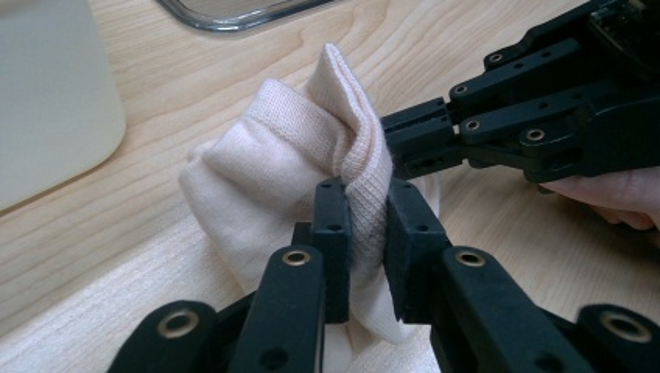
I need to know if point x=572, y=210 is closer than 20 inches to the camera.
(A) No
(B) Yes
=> (B)
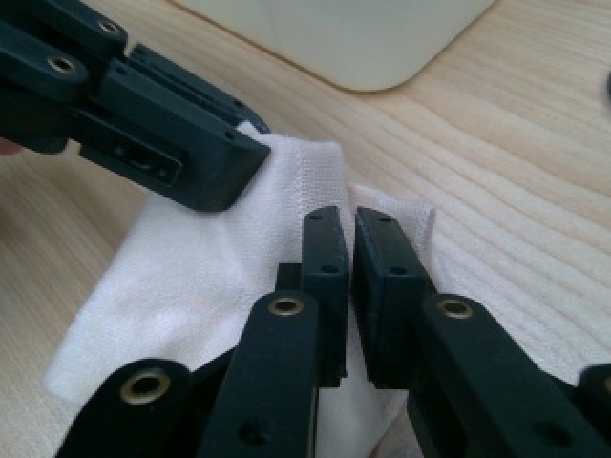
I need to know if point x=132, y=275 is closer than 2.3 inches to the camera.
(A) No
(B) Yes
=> (A)
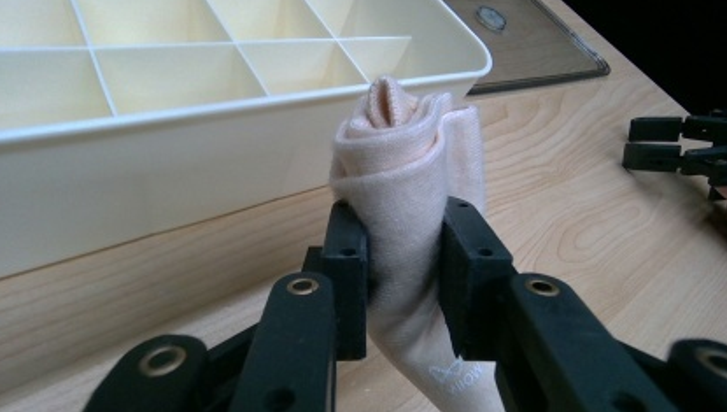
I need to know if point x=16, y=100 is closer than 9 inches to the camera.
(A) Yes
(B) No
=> (A)
